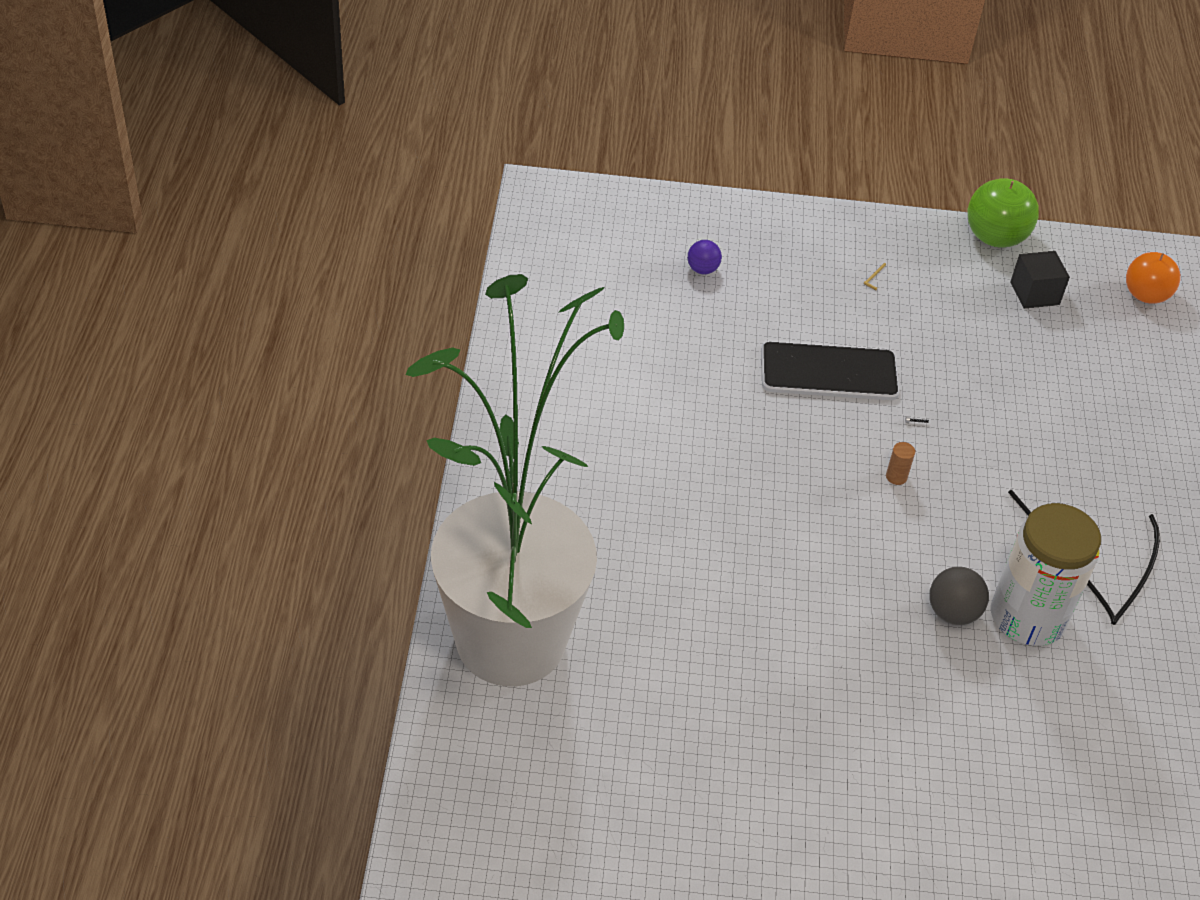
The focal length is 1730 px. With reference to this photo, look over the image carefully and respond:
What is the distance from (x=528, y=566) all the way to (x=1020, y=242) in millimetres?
824

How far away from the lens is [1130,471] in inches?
72.30

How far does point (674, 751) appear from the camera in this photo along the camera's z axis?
1.578m

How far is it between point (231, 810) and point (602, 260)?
88.5cm

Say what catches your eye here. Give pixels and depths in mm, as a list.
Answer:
- cylinder [900,463]: 1779 mm

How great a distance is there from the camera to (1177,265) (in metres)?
1.988

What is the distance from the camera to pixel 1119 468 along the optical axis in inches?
72.37

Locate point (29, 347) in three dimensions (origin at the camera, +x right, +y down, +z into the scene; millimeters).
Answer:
(-918, -165, 2790)

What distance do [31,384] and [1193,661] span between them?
1.840 metres

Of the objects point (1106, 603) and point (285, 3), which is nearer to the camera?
point (1106, 603)

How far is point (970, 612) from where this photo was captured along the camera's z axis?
5.428ft

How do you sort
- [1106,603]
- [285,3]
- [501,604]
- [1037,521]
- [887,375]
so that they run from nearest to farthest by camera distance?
1. [501,604]
2. [1037,521]
3. [1106,603]
4. [887,375]
5. [285,3]

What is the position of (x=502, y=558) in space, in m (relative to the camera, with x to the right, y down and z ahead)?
(-0.087, 0.097, 1.543)

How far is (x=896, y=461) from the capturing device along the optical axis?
1.780 meters

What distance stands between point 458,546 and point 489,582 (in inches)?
1.91

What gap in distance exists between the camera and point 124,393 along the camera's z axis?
2737 mm

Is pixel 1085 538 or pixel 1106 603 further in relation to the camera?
pixel 1106 603

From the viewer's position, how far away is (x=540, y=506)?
1585 mm
